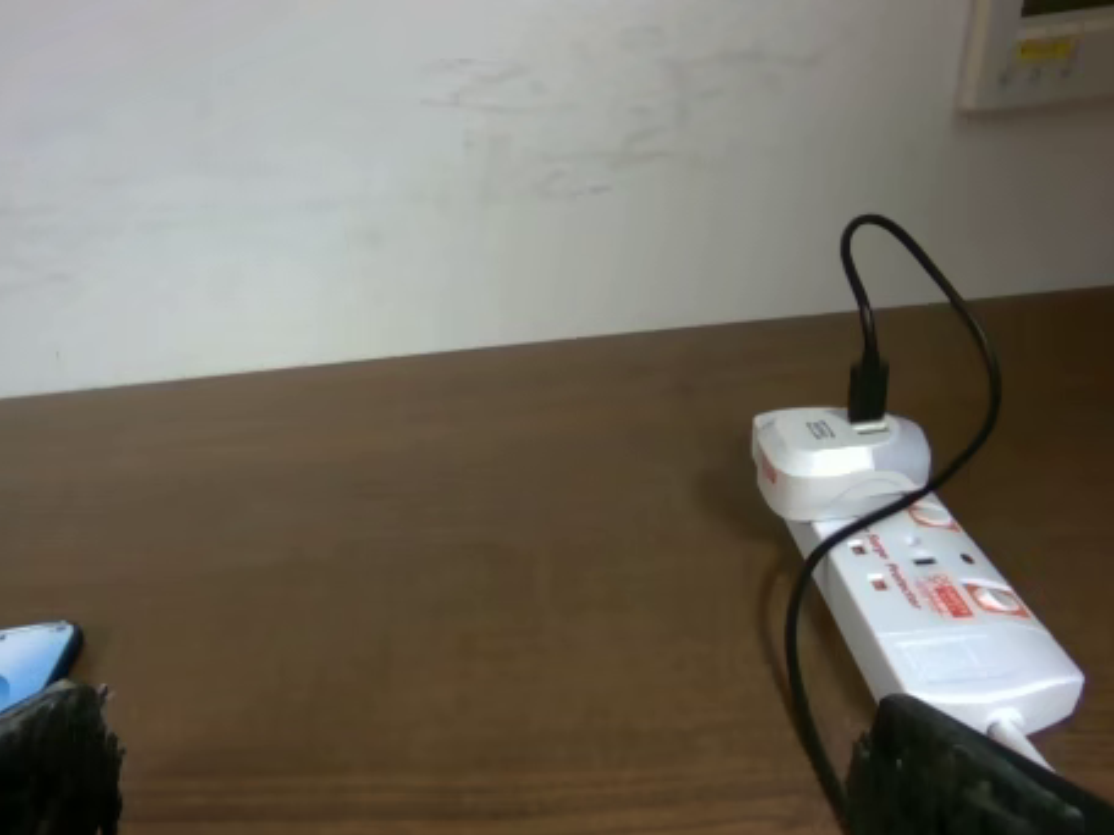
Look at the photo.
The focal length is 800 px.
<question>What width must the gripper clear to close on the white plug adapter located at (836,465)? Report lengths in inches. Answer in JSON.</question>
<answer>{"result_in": 1.9}</answer>
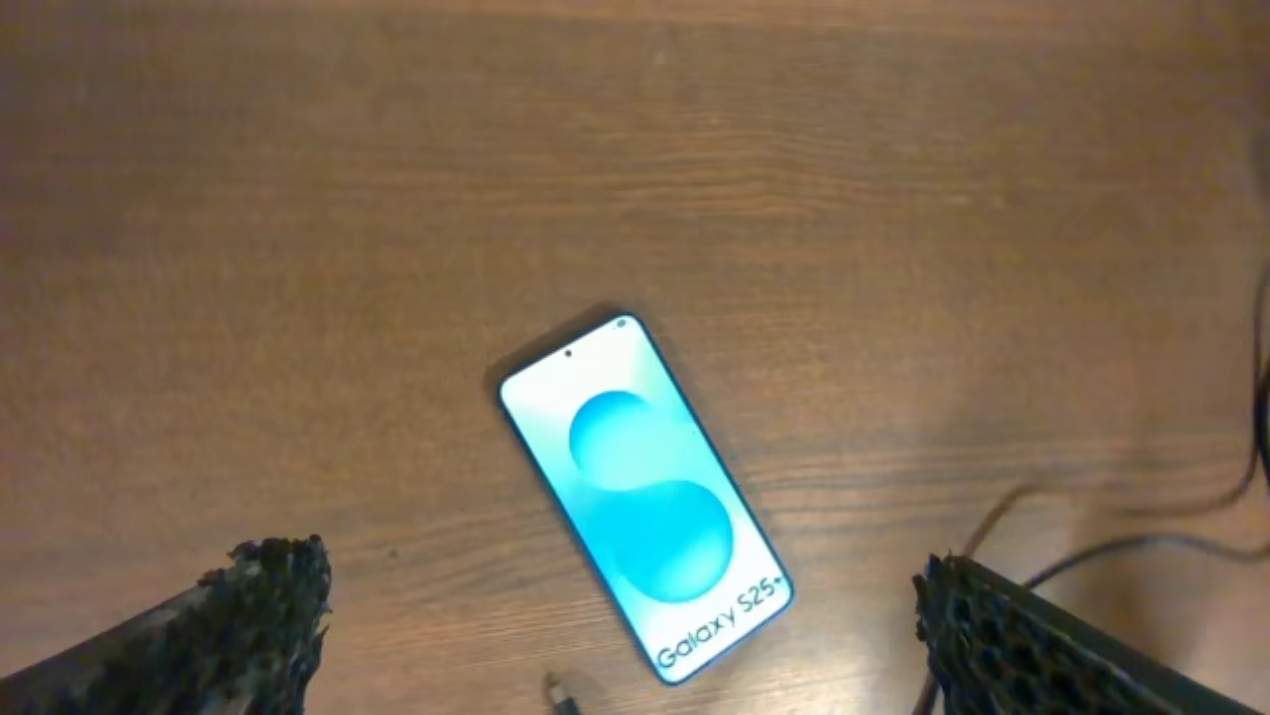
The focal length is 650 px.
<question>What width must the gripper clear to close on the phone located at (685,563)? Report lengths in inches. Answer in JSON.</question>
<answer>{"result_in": 2.9}</answer>
